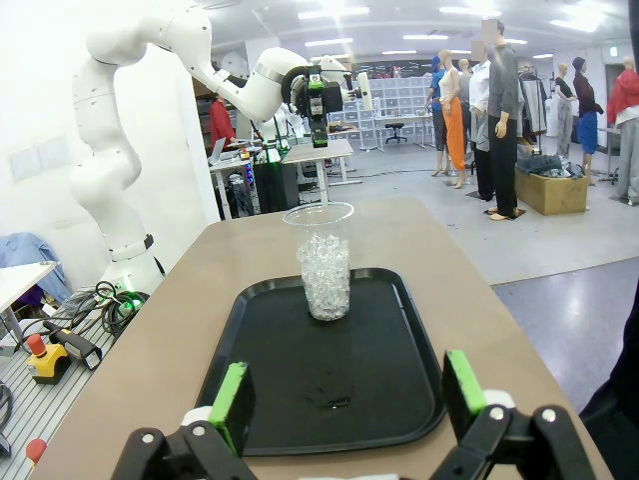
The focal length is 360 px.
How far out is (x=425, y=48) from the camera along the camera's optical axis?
5247 mm

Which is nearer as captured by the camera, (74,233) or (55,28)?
(55,28)

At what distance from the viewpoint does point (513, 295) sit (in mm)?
1951

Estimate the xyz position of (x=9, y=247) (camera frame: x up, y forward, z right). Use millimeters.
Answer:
(27, 1885, -2087)

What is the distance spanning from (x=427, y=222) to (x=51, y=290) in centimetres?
233.4

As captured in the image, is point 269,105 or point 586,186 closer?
point 269,105

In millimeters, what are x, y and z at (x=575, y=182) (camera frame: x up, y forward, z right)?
(663, 2820, 2530)

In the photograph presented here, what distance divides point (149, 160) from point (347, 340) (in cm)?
176.3

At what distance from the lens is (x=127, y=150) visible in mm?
802

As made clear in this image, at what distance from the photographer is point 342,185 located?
4790 mm

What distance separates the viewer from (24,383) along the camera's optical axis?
23.04 inches

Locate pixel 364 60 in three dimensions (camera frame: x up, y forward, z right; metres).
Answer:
(3.097, 5.328, 0.850)

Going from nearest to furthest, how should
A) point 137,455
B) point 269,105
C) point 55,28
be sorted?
point 137,455, point 269,105, point 55,28

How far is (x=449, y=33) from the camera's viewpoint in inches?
204.43

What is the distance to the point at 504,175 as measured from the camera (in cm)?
301.9

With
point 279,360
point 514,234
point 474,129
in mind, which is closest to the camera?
point 279,360

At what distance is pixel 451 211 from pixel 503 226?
64.9 centimetres

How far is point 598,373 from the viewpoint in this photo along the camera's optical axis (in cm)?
122.3

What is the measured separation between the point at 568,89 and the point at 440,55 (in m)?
2.077

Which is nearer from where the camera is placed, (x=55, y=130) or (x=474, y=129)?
(x=55, y=130)

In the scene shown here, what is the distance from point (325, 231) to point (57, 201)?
229.3 cm

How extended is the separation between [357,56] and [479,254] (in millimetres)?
4258

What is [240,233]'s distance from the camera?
0.886 m
